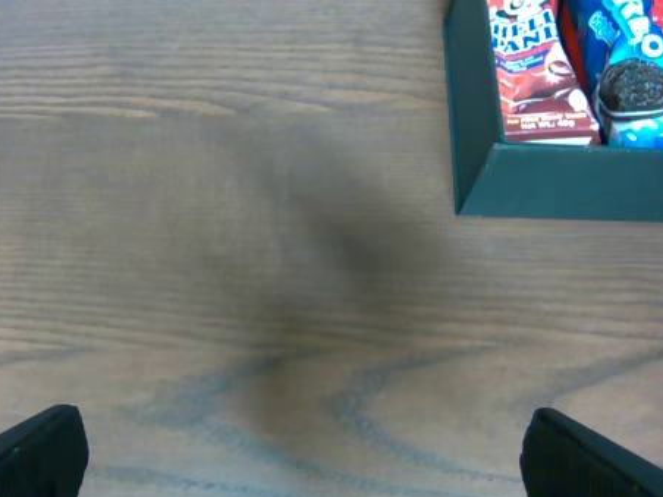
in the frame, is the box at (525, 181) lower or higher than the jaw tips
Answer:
The box at (525, 181) is higher in the frame.
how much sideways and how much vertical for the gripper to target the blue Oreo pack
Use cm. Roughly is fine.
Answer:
Just 19cm right and 4cm up.
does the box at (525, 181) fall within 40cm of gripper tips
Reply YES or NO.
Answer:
YES.
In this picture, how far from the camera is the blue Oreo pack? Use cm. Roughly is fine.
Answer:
About 26cm from the camera.
